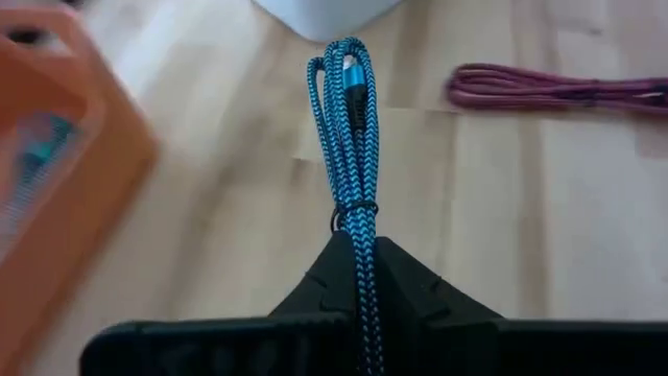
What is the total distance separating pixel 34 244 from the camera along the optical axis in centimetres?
14.9

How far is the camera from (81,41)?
150 mm

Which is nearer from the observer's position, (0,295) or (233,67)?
(0,295)

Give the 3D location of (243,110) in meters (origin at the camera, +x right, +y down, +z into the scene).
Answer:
(-0.061, -0.053, 0.220)

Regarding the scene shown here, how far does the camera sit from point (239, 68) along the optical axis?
0.24 metres

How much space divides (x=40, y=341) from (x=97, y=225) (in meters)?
0.06

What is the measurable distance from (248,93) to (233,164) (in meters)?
0.06

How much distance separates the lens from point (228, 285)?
0.536ft

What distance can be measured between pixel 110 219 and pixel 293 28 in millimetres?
175

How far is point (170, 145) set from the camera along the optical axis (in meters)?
0.21

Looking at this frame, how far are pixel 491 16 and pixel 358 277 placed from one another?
0.23m

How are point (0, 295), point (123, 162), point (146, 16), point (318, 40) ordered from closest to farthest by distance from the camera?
point (0, 295)
point (123, 162)
point (318, 40)
point (146, 16)

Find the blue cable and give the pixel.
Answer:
[349,136]

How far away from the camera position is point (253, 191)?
0.19 meters

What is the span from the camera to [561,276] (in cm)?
14.3

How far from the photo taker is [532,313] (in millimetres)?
138

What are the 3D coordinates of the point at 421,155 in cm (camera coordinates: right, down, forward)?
(4.6, -1.9, 18.3)

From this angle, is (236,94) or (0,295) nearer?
(0,295)
